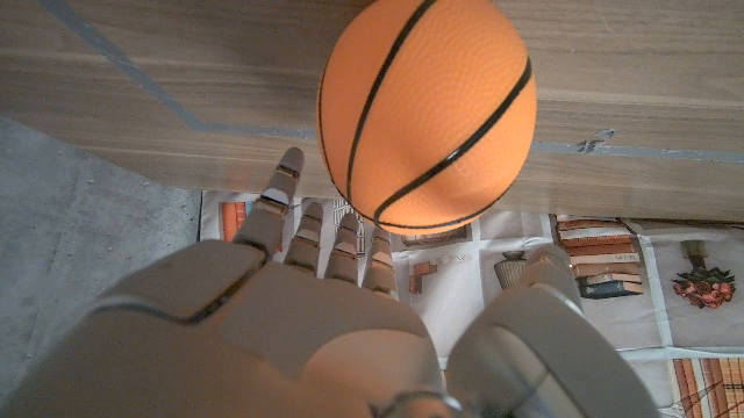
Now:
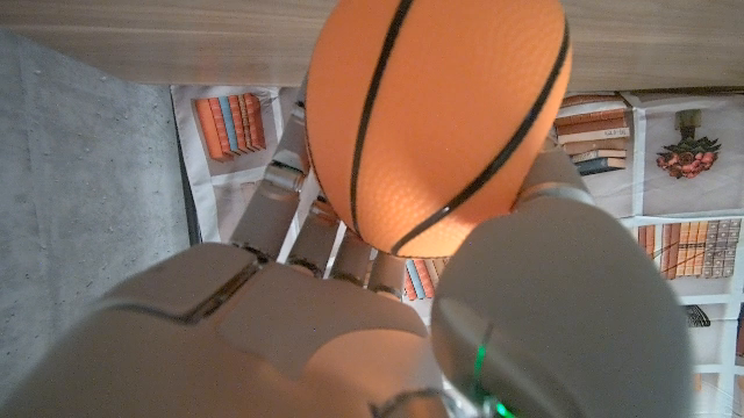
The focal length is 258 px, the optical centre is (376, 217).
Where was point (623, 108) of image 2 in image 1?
[628, 234]
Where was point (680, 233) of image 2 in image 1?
[721, 371]
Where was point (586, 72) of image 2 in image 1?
[589, 204]
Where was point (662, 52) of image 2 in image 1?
[657, 195]
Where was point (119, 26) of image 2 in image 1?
[176, 152]
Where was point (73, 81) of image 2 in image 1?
[119, 188]
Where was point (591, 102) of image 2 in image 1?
[595, 227]
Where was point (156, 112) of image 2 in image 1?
[183, 210]
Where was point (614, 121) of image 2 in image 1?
[621, 246]
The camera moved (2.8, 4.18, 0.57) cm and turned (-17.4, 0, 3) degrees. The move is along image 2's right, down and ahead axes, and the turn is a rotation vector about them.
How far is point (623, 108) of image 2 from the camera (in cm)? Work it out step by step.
Same point in image 1: (628, 234)
Lens distortion: small, but non-square pixels can throw off triangulation
Depth ≈ 47.6 cm
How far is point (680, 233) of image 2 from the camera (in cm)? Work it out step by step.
Same point in image 1: (721, 371)
Lens distortion: small, but non-square pixels can throw off triangulation
Depth ≈ 49.1 cm
